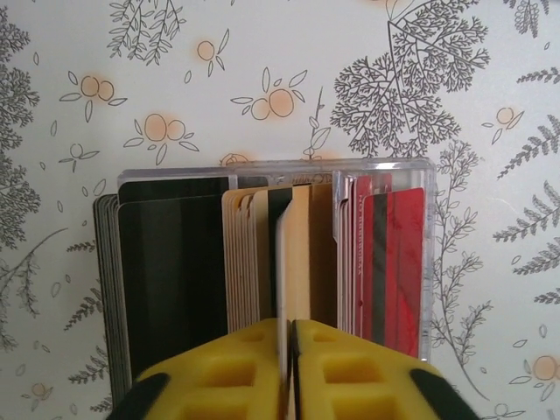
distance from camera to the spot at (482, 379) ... 0.170 m
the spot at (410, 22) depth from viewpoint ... 0.151 m
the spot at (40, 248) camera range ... 0.174 m
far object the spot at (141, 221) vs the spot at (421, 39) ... the spot at (421, 39)
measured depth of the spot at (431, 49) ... 0.152 m
